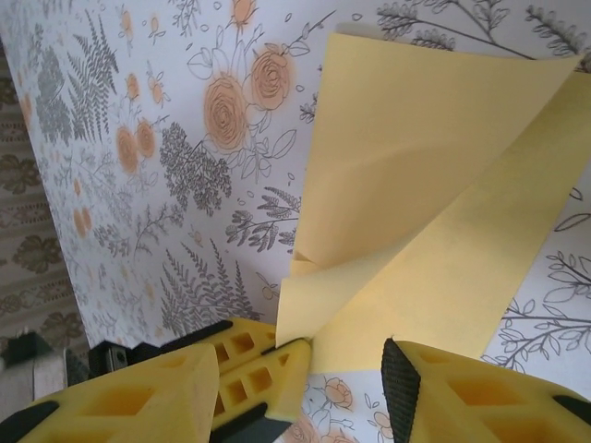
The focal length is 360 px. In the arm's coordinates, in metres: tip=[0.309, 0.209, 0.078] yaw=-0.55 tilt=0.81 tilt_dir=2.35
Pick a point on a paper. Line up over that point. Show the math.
Paper: pixel (434, 185)
Spot straight below the gripper: (423, 280)
Offset right in the picture ≈ 0.002 m
Offset up in the picture ≈ 0.037 m
Picture right, in the arm's axes = (cos(yaw), sin(yaw)) = (cos(-0.55), sin(-0.55)) = (0.853, -0.523)
Picture up, in the arm's axes = (-sin(yaw), cos(yaw)) = (0.523, 0.853)
Move = offset right × picture right + offset up × picture up = 0.002 × (0.853, -0.523) + 0.037 × (0.523, 0.853) = (0.021, 0.031) m
New position = tip + move = (0.309, 0.209) + (0.021, 0.031) = (0.330, 0.240) m
Distance to move = √(0.021² + 0.031²) = 0.037 m
Lined up to begin with (within 0.02 m)? 0.037 ≥ 0.02, so no
